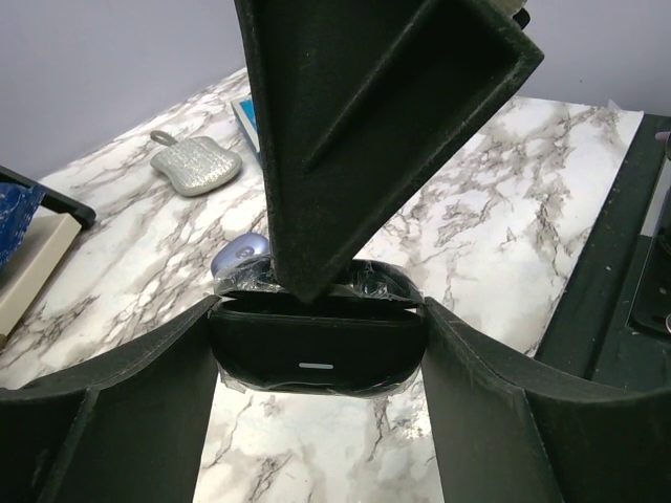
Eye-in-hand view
depth reading for pixel x=463, y=150 - 50.4 centimeters
pixel x=499, y=252 z distance from camera - 37.5 centimeters
est. distance pixel x=463, y=150 to pixel x=321, y=321 - 44.4 centimeters
closer to camera (pixel x=401, y=47 vs pixel x=321, y=321) - pixel x=401, y=47
